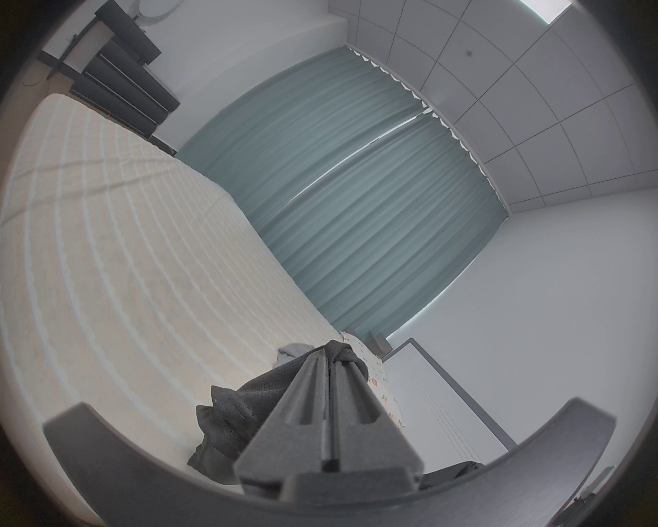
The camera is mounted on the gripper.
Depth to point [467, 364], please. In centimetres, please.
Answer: 81.1 cm
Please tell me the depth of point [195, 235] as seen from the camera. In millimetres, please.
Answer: 559 mm
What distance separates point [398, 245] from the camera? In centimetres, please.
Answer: 167.6 cm
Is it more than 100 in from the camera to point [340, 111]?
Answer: no
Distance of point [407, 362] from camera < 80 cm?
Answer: no
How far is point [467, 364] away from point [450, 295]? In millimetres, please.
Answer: 859 mm
